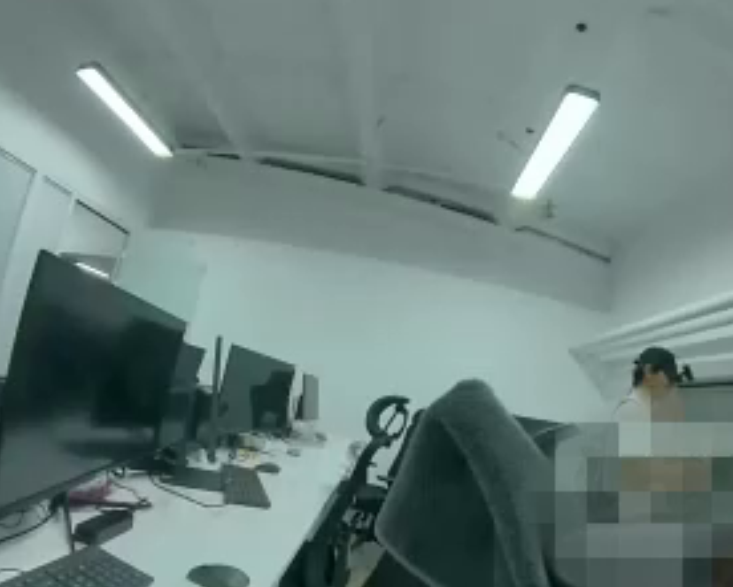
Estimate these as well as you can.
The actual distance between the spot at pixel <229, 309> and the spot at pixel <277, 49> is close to 8 feet.
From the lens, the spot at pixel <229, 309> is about 14 feet away.
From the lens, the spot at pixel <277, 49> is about 10 feet away.
